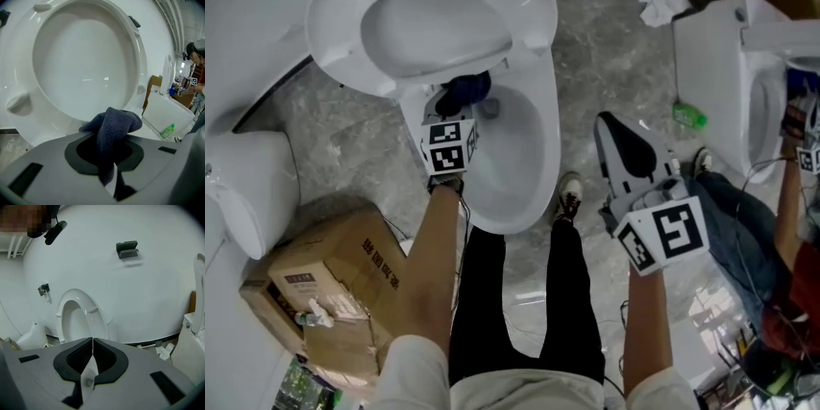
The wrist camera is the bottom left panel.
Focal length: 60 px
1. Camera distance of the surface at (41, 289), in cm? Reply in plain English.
It's 56.6 cm away.
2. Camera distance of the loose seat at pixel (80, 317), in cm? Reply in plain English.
It's 33.0 cm away.
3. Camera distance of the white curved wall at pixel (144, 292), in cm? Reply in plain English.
It's 49.2 cm away.
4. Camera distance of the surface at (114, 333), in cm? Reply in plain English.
It's 36.7 cm away.
